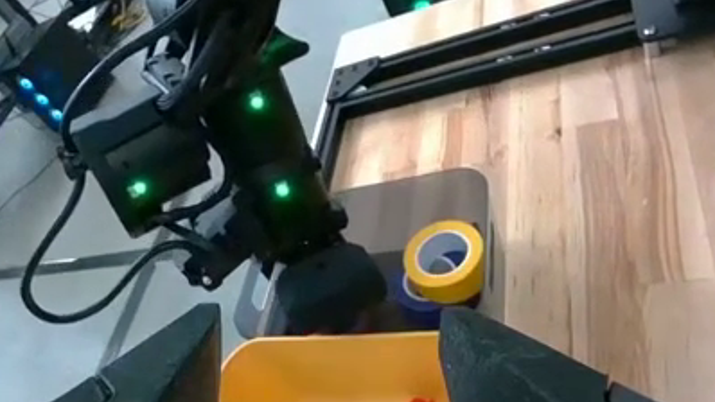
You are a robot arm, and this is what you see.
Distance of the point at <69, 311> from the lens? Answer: 2.177 m
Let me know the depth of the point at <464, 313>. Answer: 0.102 m
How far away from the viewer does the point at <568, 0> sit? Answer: 0.657 m
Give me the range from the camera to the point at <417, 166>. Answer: 0.602 m
